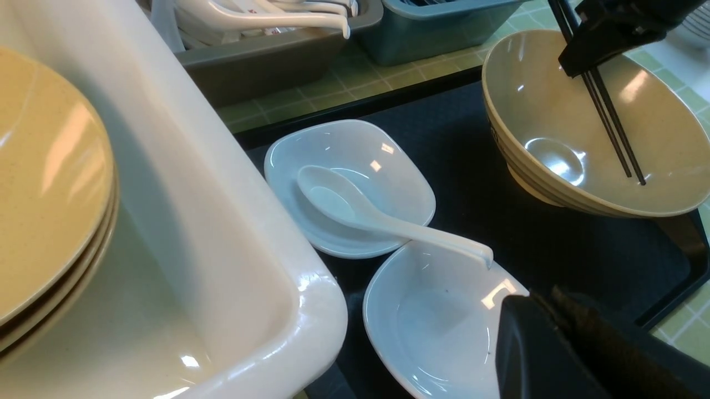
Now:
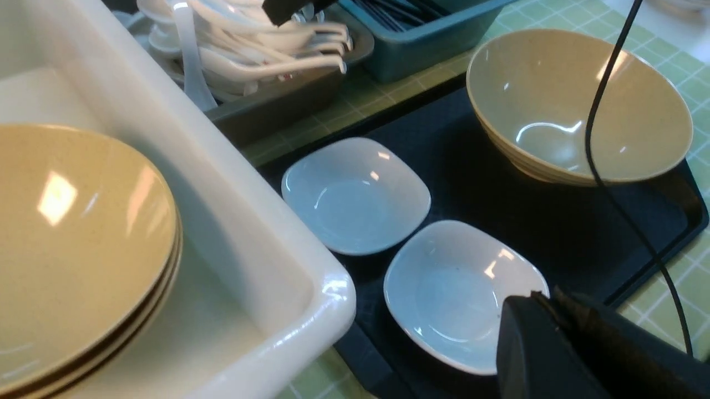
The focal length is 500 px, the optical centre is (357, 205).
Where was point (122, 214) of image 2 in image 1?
[40, 166]
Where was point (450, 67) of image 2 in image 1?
[455, 61]
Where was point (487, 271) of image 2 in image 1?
[485, 300]
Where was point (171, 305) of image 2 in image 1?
[90, 292]
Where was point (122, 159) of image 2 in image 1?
[50, 93]
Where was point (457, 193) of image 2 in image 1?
[453, 201]
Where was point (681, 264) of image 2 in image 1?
[682, 315]
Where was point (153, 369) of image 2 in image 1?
[53, 376]
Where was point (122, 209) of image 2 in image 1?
[40, 160]
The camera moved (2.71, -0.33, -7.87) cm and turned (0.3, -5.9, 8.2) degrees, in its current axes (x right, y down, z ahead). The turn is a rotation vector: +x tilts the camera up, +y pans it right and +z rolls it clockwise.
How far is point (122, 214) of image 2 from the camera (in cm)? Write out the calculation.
Same point in image 1: (40, 166)
Lens distortion: small
Without the rotation = (40, 166) rotated by (-0.3, 5.9, -8.2) degrees = (106, 210)
Disparity in x = 106 - 122 = -16 px
Pixels from centre = 106 - 357 = -251 px
Depth = (focal length × move right - pixels from centre × move ahead) / disparity = (500 × 2.71 - (-251) × (-7.87)) / (-16) = (1355 - 1975.37) / (-16) = -620.37 / (-16) = 38.8 cm
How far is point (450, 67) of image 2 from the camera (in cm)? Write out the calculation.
Same point in image 1: (455, 61)
Lens distortion: small
Without the rotation = (455, 61) rotated by (-0.3, 5.9, -8.2) degrees = (487, 44)
Disparity in x = 487 - 450 = 37 px
Pixels from centre = 487 - 357 = 130 px
Depth = (focal length × move right - pixels from centre × move ahead) / disparity = (500 × 2.71 - 130 × (-7.87)) / 37 = (1355 - (-1023.1)) / 37 = 2378.1 / 37 = 64.3 cm
